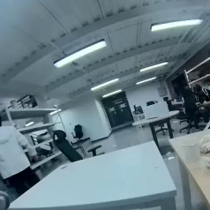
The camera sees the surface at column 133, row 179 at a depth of 0.43 m.
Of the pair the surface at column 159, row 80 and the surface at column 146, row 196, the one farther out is the surface at column 159, row 80.
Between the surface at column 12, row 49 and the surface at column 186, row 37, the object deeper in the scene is the surface at column 186, row 37.
